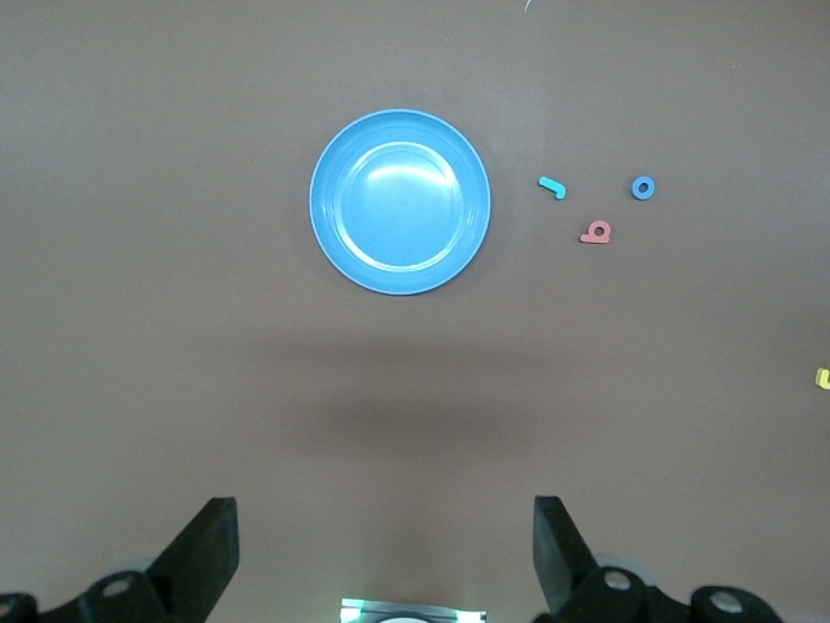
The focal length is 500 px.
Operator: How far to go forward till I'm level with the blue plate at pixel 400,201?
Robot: About 414 millimeters.
